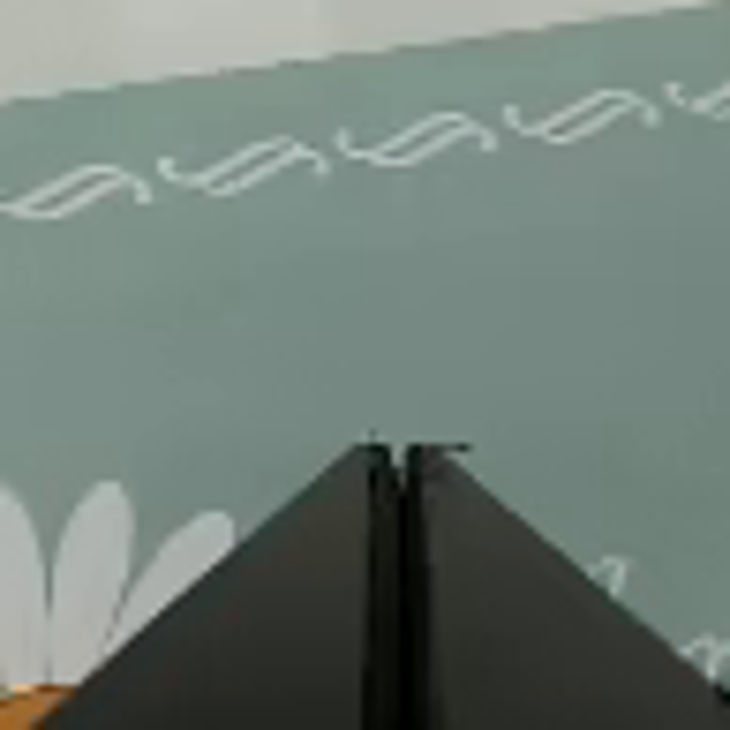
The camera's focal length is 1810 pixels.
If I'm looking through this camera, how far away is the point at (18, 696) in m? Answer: The camera is 0.356 meters from the point at (18, 696).
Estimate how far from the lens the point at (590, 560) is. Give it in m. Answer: I'd estimate 0.378 meters.
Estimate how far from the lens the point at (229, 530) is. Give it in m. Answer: It's about 0.360 meters away.
